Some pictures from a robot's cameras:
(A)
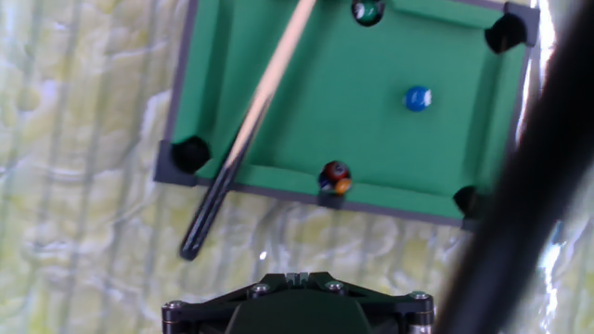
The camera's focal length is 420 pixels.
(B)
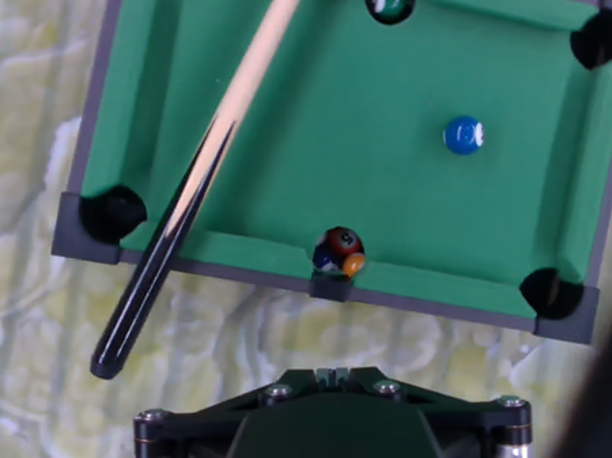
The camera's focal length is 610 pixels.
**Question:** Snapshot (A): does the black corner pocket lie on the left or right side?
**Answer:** right

